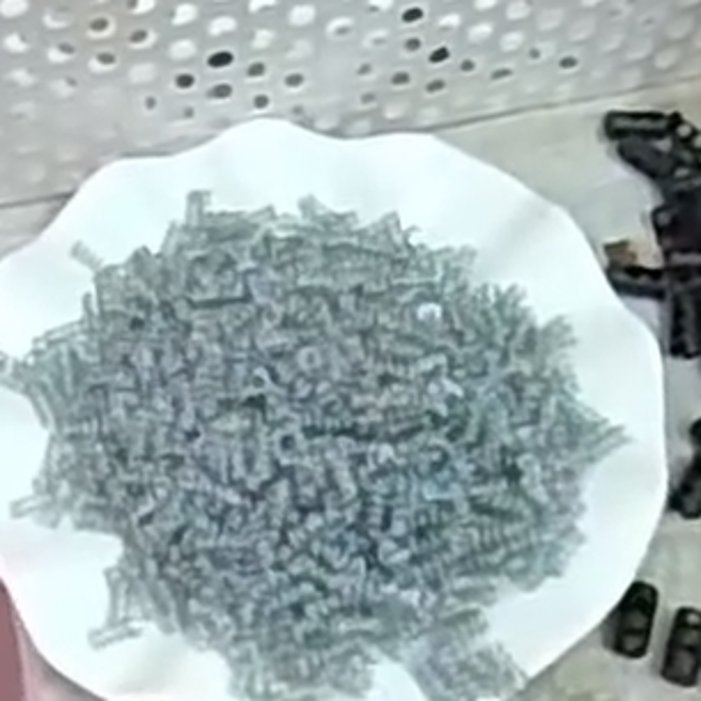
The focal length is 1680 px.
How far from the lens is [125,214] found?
1.575ft

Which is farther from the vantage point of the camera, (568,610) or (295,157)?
(295,157)

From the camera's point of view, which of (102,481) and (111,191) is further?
(111,191)

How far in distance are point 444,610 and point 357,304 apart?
0.260 ft

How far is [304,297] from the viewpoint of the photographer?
1.417 feet

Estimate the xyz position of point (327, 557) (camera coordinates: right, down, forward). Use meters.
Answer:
(-0.006, 0.050, 0.415)

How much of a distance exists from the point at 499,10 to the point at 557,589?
17.2 centimetres

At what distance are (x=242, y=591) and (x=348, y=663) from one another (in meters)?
0.031

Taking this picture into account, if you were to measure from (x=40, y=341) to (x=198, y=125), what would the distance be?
7.9cm

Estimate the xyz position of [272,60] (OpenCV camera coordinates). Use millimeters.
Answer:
(-22, -82, 469)

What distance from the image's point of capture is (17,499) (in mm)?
432

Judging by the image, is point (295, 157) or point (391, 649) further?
point (295, 157)

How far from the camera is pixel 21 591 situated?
0.412 m

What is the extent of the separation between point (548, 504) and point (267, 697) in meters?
0.087

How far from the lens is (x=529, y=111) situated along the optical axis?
530 millimetres

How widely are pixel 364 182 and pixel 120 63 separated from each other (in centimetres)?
8.3

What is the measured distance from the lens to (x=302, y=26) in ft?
1.517

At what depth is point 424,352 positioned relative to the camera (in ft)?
1.413

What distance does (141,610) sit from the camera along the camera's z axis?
419 mm

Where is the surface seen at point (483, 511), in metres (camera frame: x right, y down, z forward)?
(0.033, 0.040, 0.427)

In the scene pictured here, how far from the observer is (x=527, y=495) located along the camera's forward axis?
16.93 inches
